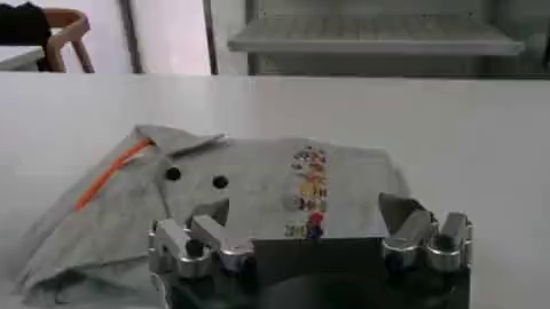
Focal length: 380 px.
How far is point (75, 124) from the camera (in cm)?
51.6
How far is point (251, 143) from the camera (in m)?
0.435
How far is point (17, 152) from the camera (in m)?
0.446
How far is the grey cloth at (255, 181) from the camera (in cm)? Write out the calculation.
Actual size: about 33.5 cm
Edges: (25, 236), (383, 152)
Apparent size = sqrt((383 - 25)^2 + (236 - 152)^2) = 368 px
Depth = focal length * actual size / apparent size = 380 * 33.5 / 368 = 34.6 cm
